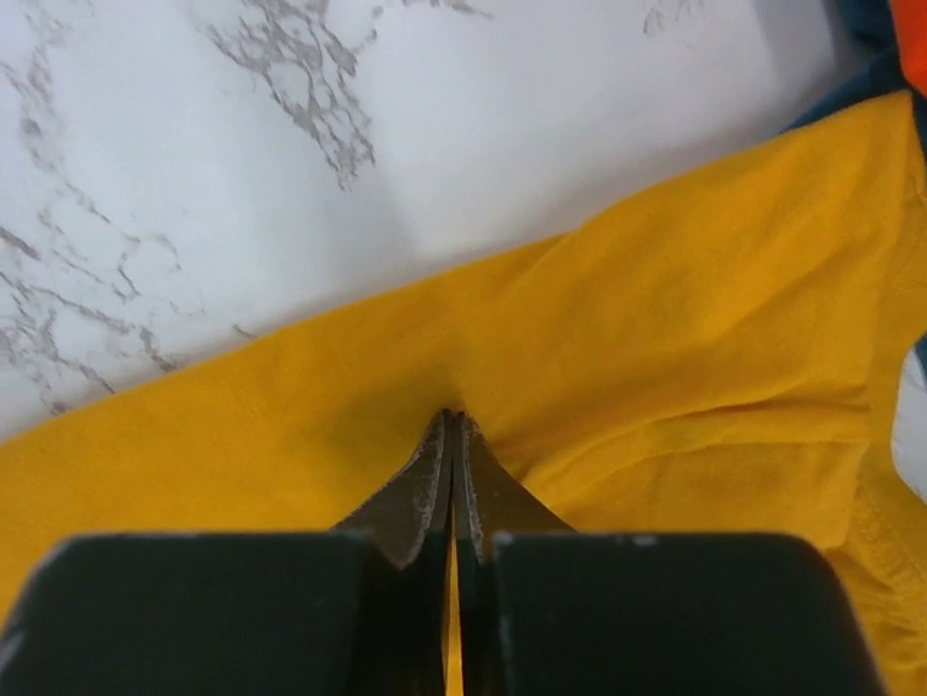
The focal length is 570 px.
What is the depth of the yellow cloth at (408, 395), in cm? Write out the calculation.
Real size ~ 20.9 cm
Endpoints: (122, 395), (894, 395)
Apparent size = 894 - 122 = 772 px
Distance from the camera = focal length * real size / apparent size = 570 * 20.9 / 772 = 15.4 cm
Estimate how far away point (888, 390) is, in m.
0.159
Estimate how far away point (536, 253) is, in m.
0.148
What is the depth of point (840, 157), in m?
0.141
